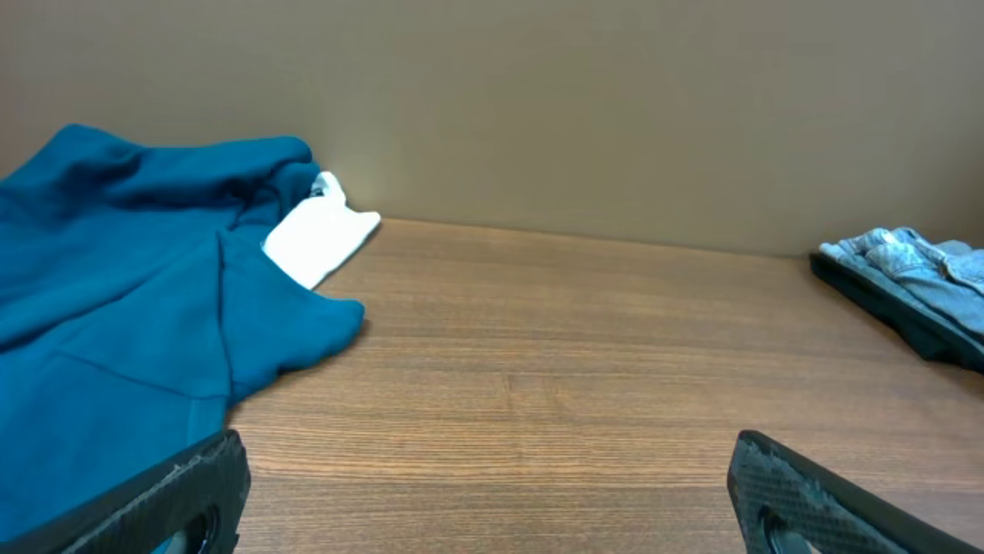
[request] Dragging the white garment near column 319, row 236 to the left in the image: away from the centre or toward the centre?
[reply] away from the centre
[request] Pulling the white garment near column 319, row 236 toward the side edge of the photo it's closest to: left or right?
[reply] left
